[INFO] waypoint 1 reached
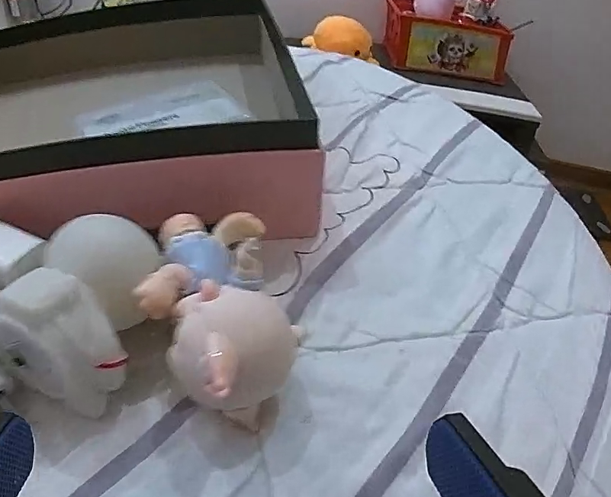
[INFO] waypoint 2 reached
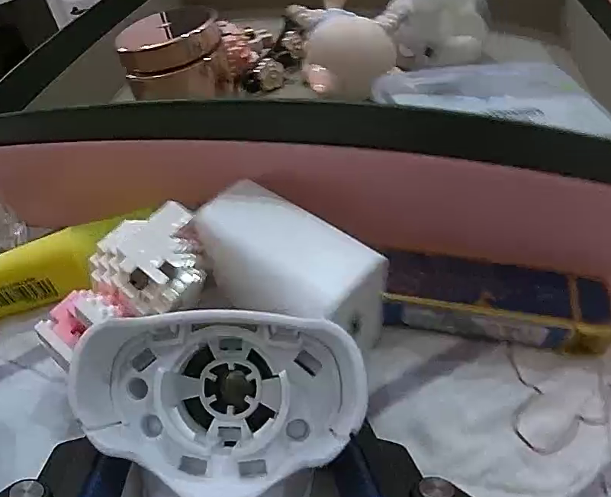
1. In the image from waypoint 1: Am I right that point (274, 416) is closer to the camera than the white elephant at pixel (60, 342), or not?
no
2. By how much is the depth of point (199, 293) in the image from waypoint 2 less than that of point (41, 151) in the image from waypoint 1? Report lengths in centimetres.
4.2 centimeters
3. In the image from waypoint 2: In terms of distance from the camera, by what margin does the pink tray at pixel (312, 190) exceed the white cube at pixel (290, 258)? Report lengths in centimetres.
2.3 centimeters
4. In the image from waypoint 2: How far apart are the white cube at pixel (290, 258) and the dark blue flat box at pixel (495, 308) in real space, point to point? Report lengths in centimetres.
6.2 centimeters
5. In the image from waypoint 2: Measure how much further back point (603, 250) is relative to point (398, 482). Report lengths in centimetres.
4.2 centimeters
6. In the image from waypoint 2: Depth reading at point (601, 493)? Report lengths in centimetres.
9.7 centimeters
